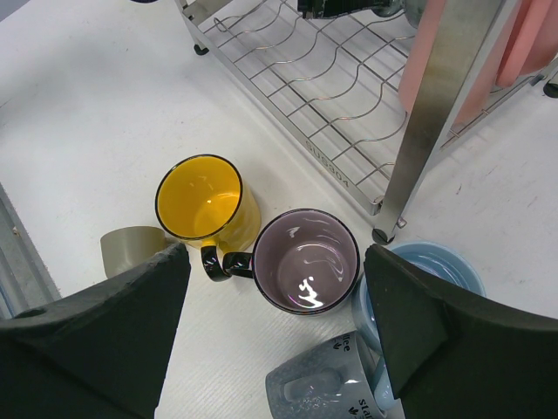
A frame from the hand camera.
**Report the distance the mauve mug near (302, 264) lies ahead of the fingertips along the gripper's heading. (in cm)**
About 10.1 centimetres

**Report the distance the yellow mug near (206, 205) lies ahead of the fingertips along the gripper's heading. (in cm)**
About 17.9 centimetres

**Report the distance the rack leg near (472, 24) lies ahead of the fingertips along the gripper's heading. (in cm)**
About 4.4 centimetres

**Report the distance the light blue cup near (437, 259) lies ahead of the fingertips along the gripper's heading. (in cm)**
About 6.0 centimetres

